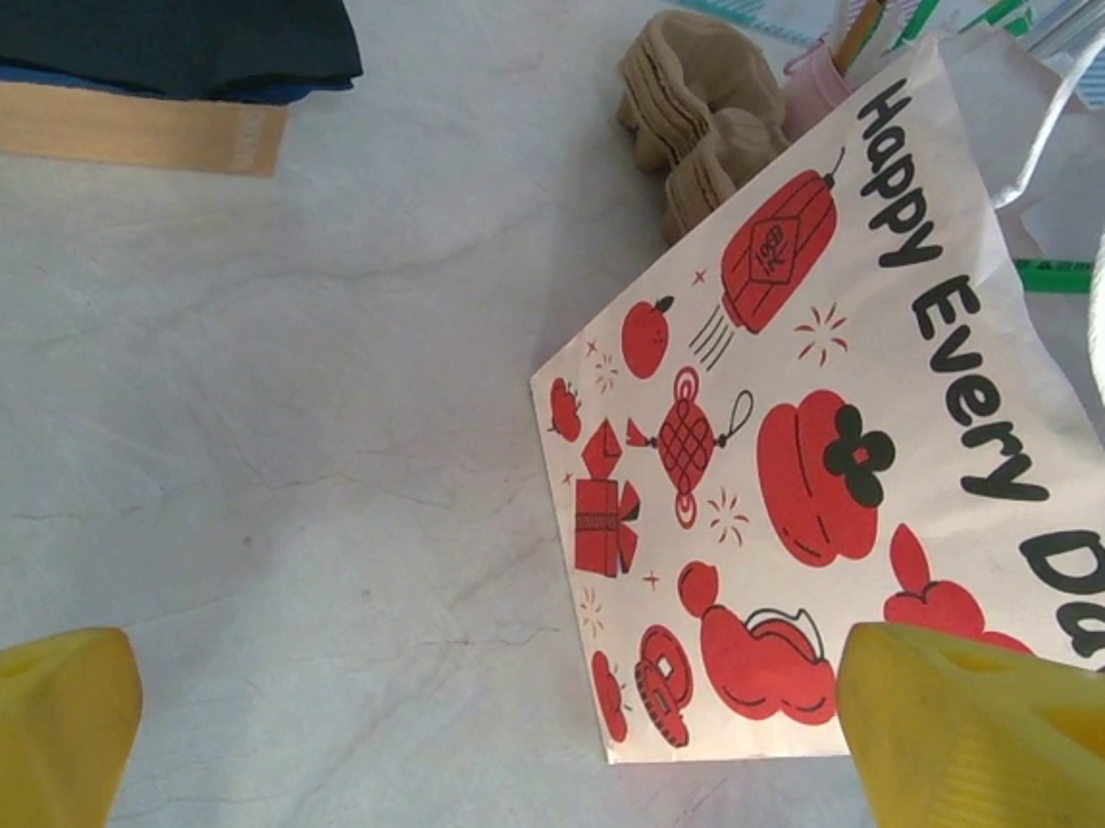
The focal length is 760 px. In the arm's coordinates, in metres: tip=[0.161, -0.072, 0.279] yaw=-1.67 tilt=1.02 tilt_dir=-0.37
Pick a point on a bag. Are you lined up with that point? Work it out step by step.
Bag: at (799, 493)
Going straight down, the gripper lands at: (222, 762)
Offset right in the picture ≈ 0.153 m
Offset up in the picture ≈ 0.074 m
Picture right, in the arm's axes = (cos(yaw), sin(yaw)) = (cos(-1.67), sin(-1.67)) = (-0.099, -0.995)
Picture up, in the arm's axes = (-sin(yaw), cos(yaw)) = (0.995, -0.099)
Move = offset right × picture right + offset up × picture up = 0.153 × (-0.099, -0.995) + 0.074 × (0.995, -0.099) = (0.058, -0.160) m
New position = tip + move = (0.161, -0.072) + (0.058, -0.160) = (0.219, -0.232) m
Distance to move = √(0.058² + (-0.160)²) = 0.170 m
Lined up (within 0.02 m)? 0.170 ≥ 0.02, so no
